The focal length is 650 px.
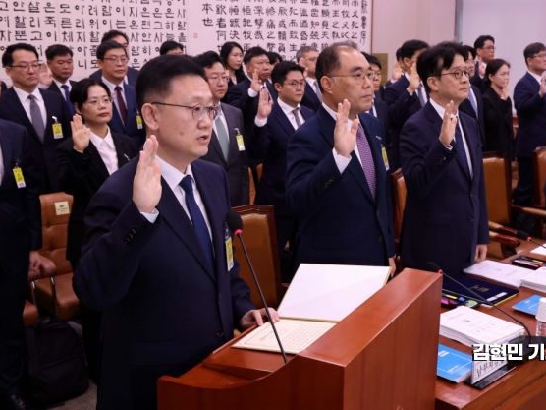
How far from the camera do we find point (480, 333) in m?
1.80

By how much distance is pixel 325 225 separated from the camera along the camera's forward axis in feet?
8.14

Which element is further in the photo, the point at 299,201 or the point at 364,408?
the point at 299,201

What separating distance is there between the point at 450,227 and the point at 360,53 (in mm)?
780

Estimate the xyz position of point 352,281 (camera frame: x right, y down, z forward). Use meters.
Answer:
(0.21, 0.21, 1.74)

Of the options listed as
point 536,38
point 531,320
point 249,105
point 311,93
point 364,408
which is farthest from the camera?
point 536,38

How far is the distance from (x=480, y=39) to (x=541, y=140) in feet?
6.41

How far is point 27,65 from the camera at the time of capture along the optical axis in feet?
13.9

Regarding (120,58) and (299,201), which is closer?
(299,201)

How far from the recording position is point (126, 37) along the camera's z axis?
565 centimetres

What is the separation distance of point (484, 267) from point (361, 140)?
2.24ft

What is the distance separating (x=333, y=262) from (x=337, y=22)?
6012 mm

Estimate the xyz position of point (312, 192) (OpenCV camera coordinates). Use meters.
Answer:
(0.14, -0.04, 2.26)

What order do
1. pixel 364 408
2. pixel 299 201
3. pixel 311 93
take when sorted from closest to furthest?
pixel 364 408 → pixel 299 201 → pixel 311 93

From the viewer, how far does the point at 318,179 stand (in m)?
2.23

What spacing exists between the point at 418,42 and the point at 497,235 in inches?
129

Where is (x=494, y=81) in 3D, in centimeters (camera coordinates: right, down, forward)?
(191, -107, 558)

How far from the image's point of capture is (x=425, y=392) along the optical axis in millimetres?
1351

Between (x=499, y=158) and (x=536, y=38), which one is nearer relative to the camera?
(x=499, y=158)

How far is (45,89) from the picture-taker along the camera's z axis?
180 inches

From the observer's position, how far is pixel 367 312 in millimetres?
1154

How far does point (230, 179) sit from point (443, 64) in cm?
151

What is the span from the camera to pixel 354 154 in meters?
2.45
